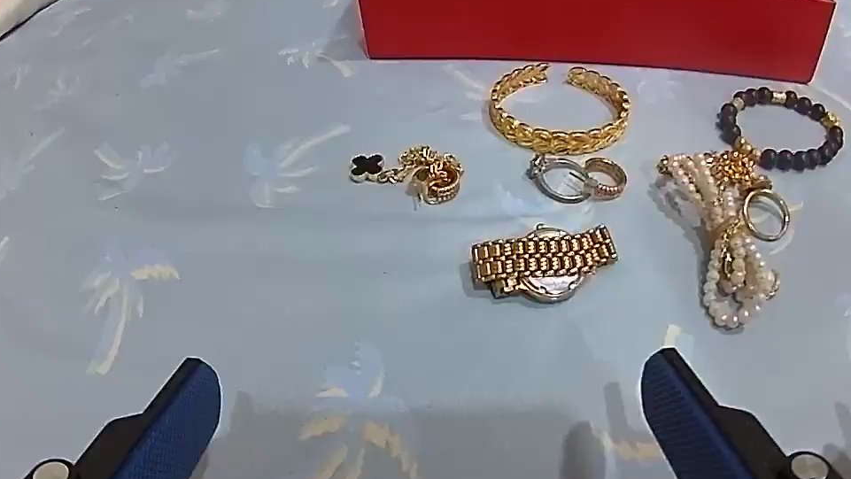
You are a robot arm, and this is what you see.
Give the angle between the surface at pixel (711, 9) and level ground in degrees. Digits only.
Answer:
89
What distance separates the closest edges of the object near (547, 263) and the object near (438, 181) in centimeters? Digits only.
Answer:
3.3
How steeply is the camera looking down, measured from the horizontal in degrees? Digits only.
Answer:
49
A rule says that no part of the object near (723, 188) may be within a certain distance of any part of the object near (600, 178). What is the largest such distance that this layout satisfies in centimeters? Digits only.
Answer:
1.3
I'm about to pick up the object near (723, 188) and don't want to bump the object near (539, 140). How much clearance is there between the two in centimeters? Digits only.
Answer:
2.9
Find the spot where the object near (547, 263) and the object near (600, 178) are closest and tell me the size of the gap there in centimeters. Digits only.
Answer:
2.2
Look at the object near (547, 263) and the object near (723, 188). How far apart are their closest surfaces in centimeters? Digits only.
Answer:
2.7
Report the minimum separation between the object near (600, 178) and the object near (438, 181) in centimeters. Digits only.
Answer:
2.6
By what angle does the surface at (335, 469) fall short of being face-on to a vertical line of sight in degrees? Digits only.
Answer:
0
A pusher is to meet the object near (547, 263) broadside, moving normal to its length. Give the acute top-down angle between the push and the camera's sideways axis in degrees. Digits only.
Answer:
83
